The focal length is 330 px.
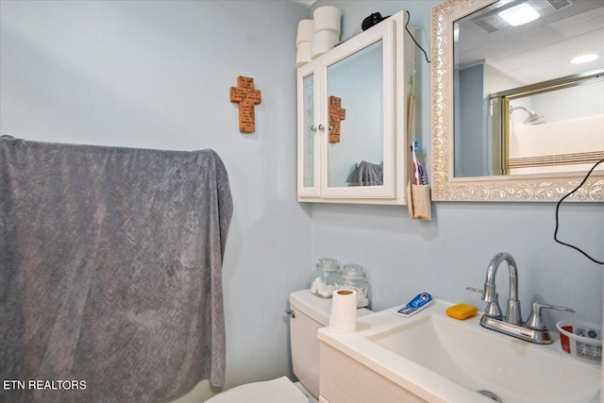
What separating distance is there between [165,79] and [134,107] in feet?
0.56

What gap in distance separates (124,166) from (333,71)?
92 centimetres

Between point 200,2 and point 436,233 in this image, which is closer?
point 436,233

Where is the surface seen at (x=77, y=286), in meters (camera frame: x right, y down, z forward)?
(-0.77, 0.29, 1.12)

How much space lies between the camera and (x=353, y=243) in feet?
4.77

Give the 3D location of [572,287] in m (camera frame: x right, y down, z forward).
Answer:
(0.68, 0.22, 0.82)

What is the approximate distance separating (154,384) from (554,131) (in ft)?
5.09

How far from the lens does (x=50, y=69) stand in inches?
44.5

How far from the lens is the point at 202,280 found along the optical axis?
133 centimetres

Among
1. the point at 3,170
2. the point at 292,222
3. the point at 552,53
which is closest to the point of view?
the point at 552,53

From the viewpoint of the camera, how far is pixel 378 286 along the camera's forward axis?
1329 mm

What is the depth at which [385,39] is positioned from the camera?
1.13 metres

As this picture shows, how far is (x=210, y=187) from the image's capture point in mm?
1352

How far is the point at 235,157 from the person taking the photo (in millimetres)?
1471

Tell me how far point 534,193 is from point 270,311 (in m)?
1.18

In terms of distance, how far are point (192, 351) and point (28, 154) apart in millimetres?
913

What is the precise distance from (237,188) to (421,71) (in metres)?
0.88

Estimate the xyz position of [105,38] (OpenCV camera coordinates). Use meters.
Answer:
(-0.73, -0.61, 1.21)

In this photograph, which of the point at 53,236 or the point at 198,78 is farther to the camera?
the point at 198,78

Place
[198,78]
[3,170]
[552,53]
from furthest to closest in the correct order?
[198,78] > [3,170] > [552,53]

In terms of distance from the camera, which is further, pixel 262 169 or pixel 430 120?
pixel 262 169

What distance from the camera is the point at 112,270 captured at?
1180 millimetres

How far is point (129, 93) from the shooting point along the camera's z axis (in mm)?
1256
